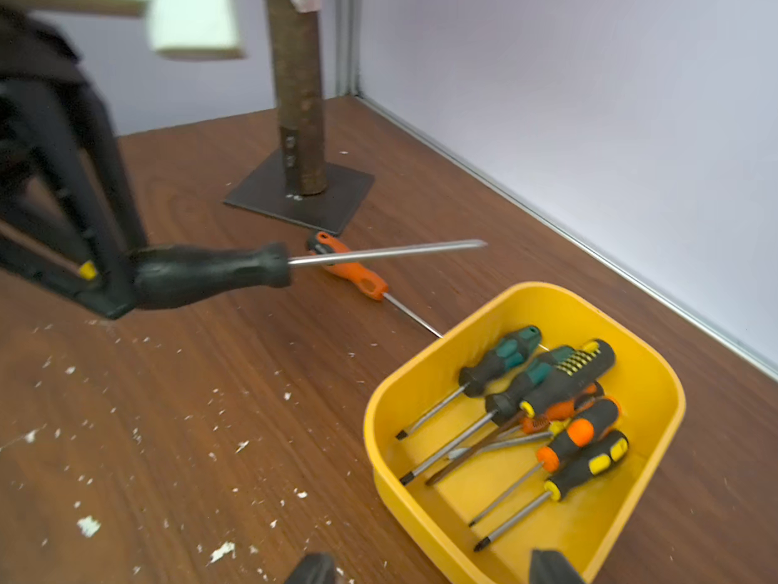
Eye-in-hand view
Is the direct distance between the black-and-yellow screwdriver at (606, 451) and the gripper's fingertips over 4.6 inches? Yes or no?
Yes.
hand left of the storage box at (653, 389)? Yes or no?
Yes.
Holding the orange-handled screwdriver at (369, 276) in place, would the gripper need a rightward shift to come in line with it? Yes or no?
No.
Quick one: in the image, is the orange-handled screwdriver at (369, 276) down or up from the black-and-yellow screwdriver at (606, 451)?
Up.
